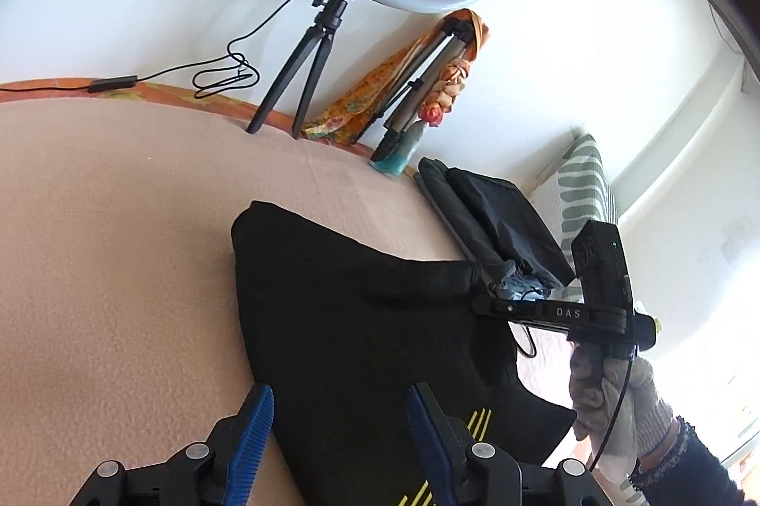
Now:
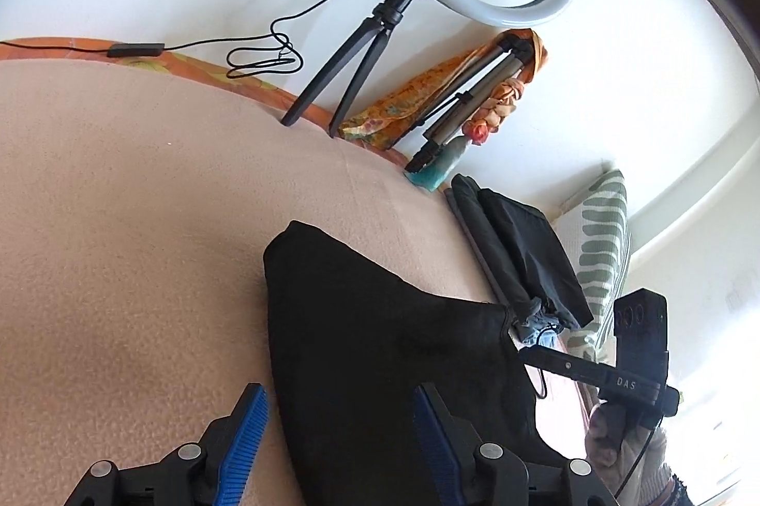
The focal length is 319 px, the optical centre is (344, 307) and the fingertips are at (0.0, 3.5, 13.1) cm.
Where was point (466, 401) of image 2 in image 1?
[442, 355]
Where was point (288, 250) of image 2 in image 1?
[251, 225]
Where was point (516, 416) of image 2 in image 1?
[496, 368]
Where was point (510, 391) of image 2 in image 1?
[488, 345]
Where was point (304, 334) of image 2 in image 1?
[266, 291]
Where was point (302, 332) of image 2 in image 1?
[264, 290]
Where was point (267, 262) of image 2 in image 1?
[234, 237]
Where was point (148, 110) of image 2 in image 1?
[129, 133]
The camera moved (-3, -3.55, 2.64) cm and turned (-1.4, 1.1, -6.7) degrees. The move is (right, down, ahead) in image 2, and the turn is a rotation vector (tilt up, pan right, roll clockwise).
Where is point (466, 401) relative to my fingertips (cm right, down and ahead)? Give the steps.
In image 1: (442, 355)
Lens distortion: too large to triangulate
Depth ≈ 21.2 cm
Right of the camera ≈ 8.9 cm
Down from the camera ≈ 6.8 cm
From the fingertips = (right, down, depth) - fingertips = (8.9, 6.8, 21.2) - (0.0, 3.5, 13.1) = (8.9, 3.3, 8.1) cm
Between the fingers? no
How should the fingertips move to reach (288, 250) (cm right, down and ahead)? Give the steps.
In image 1: (251, 225)
Lens distortion: too large to triangulate
Depth ≈ 18.5 cm
Right of the camera = (x - centre x) * depth / focal length = (288 - 344) * 18.5 / 319 = -3.2 cm
Down from the camera = (y - centre y) * depth / focal length = (250 - 307) * 18.5 / 319 = -3.3 cm
From the fingertips = (right, down, depth) - fingertips = (-3.2, -3.3, 18.5) - (0.0, 3.5, 13.1) = (-3.2, -6.8, 5.4) cm
Between the fingers? no
